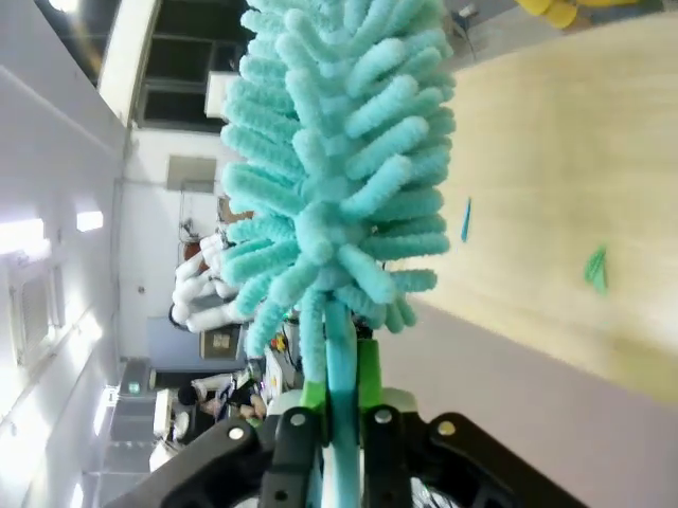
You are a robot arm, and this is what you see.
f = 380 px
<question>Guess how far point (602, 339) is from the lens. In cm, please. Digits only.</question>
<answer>16.7</answer>
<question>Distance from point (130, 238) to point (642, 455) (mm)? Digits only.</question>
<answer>6689</answer>
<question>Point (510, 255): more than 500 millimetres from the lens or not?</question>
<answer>No.</answer>
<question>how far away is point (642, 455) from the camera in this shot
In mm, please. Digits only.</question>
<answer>358</answer>
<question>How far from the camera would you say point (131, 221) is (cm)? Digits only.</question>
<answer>571.4</answer>
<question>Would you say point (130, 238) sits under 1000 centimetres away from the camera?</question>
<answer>Yes.</answer>
